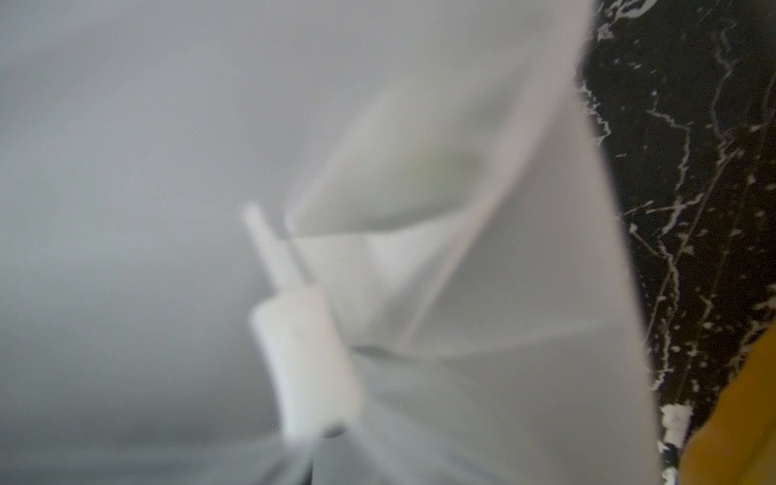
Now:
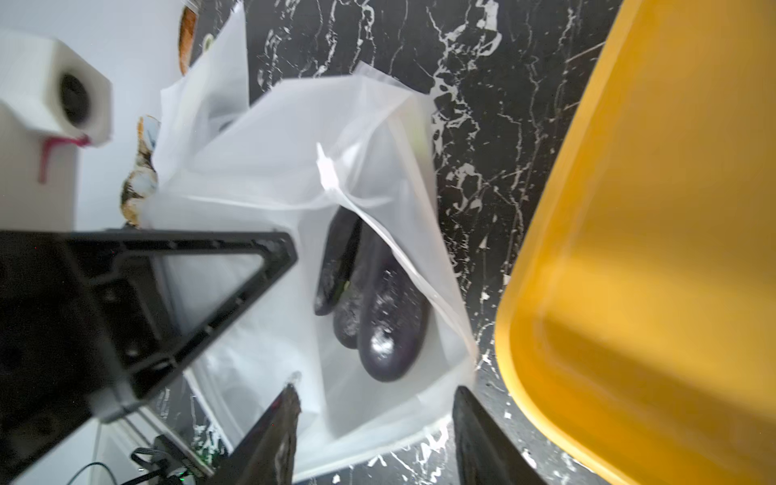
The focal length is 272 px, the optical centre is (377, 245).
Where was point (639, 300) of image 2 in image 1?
out of view
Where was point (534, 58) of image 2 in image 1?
[728, 23]
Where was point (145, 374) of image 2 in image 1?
moved
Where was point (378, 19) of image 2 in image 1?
out of view
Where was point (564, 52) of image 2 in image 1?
out of view
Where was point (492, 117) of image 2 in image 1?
[635, 116]
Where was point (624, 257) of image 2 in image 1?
out of view
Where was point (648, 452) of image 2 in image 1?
out of view
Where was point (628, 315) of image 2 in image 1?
out of view
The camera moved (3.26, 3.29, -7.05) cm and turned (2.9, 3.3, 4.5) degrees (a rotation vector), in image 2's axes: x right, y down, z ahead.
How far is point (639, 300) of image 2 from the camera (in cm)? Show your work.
Same point in image 1: out of view, so can't triangulate
Estimated depth ≈ 17.7 cm
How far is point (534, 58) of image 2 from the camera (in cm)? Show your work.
Same point in image 1: (728, 23)
Lens distortion: small, but non-square pixels can throw off triangulation
Estimated depth ≈ 22.7 cm
